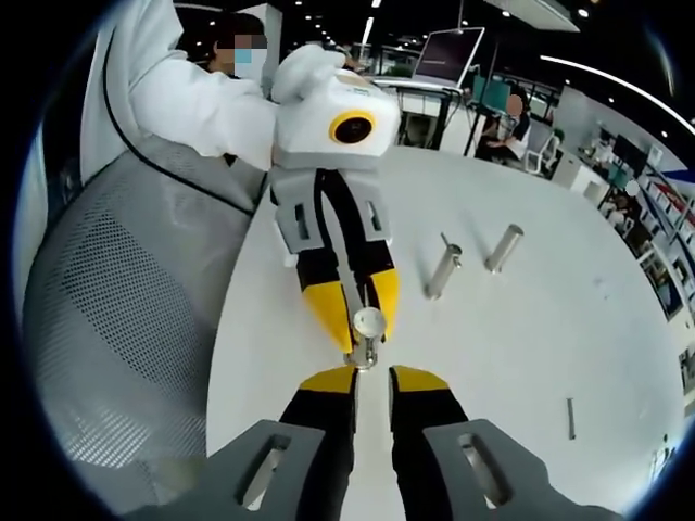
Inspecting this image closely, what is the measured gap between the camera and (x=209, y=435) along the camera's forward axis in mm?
112

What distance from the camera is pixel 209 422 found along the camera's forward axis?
12.0 cm

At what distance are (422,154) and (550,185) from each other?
1.654ft

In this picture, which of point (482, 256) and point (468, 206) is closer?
point (482, 256)

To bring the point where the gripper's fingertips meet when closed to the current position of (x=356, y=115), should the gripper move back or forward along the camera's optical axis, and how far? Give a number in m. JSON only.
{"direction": "back", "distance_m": 0.018}

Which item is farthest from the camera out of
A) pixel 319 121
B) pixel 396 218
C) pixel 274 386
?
pixel 396 218

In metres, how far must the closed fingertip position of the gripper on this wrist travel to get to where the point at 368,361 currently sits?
0.03

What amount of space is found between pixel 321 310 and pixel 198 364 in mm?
161

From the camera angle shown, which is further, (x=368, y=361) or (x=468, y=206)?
(x=468, y=206)

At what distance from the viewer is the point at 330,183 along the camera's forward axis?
171mm

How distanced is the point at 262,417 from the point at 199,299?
0.467ft

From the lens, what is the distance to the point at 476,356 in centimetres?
18.1

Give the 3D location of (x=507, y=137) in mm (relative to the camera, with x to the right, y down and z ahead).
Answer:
(1400, -1231, 1628)

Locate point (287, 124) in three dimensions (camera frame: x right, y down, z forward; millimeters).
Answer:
(-44, -84, 114)

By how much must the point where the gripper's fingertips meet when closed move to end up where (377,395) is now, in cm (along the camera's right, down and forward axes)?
(0.8, 3.7, 3.1)

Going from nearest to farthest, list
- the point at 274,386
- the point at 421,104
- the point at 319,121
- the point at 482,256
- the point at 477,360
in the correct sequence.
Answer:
the point at 319,121
the point at 274,386
the point at 477,360
the point at 482,256
the point at 421,104

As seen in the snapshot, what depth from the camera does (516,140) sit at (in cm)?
160.1

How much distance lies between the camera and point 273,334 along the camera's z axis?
0.596ft

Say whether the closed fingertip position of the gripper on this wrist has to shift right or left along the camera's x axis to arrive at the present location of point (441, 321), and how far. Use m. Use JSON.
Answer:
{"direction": "right", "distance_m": 0.071}

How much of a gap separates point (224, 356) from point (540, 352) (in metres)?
0.31

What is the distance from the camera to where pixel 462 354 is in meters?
0.18

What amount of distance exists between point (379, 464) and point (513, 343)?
17.0 cm

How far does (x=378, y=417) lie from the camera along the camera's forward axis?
0.14 m

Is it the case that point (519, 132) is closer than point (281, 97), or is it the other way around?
point (281, 97)

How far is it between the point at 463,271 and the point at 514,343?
0.334ft

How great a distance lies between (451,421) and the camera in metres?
0.06

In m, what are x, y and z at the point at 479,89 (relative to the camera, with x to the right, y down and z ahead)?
(0.889, -1.328, 1.185)
